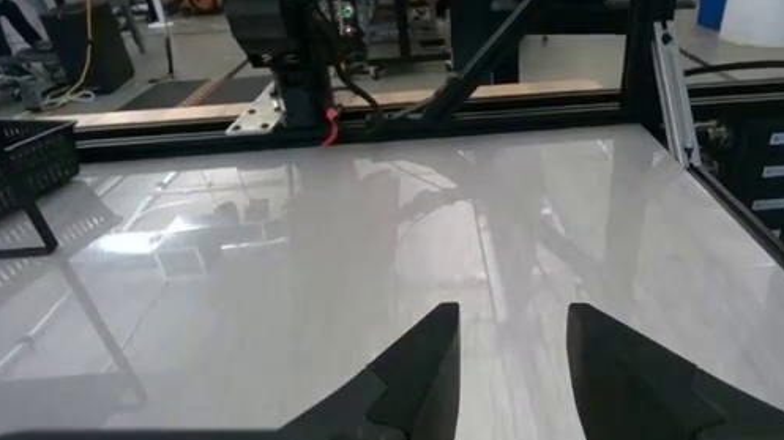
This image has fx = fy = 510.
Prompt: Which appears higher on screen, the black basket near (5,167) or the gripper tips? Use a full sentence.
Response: In the photo, the black basket near (5,167) appears higher than the gripper tips.

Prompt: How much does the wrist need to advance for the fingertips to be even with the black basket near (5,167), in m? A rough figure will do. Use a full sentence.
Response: The remaining forward travel before the fingers are even with the black basket near (5,167) is 0.26 m.

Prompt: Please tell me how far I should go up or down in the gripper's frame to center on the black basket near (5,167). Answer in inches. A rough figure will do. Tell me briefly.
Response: Move the gripper 1 in down.

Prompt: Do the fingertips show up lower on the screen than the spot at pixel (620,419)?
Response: No.

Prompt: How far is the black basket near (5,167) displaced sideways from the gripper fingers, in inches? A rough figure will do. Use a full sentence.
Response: The lateral shift required before the jaws line up with the black basket near (5,167) is 14 in left.

